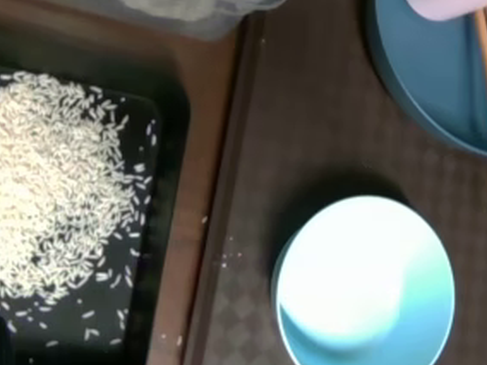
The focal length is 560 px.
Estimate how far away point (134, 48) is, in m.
0.358
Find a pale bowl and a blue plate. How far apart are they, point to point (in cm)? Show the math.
Pale bowl: at (366, 299), depth ≈ 37.6 cm
Blue plate: at (434, 77), depth ≈ 42.1 cm
Difference in the image plane ≈ 16.5 cm
Depth difference = 42.1 - 37.6 = 4.5 cm
Straight-line distance = sqrt(difference in the image plane^2 + depth difference^2) = sqrt(16.5^2 + 4.5^2) = 17.1 cm
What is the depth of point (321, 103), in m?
0.393
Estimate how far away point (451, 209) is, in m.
0.414
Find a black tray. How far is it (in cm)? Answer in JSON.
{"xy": [134, 341], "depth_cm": 32.7}
